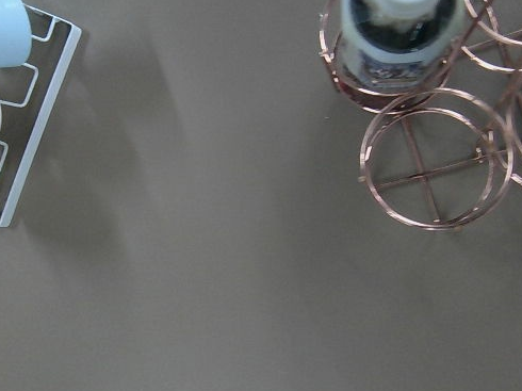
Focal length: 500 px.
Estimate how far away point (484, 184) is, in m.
0.393
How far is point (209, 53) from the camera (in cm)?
46.7
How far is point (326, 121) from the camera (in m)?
0.432
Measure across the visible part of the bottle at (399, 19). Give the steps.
Real size: about 5.9 cm
Edge pixels: (342, 19), (463, 19)
Apparent size = 463 - 342 = 121 px
